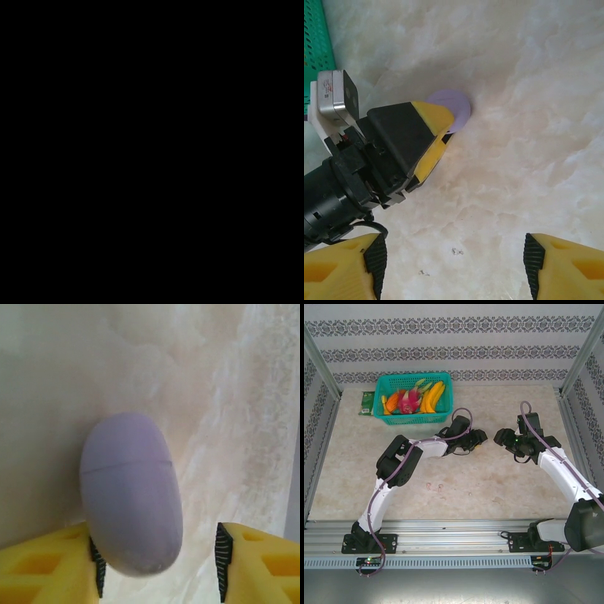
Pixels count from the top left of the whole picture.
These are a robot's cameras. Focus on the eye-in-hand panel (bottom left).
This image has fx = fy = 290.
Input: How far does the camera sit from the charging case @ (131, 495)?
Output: The camera is 7 centimetres from the charging case @ (131, 495).
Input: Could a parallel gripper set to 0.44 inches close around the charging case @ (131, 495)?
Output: No.
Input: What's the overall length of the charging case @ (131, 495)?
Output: I'd put the charging case @ (131, 495) at 4 centimetres.
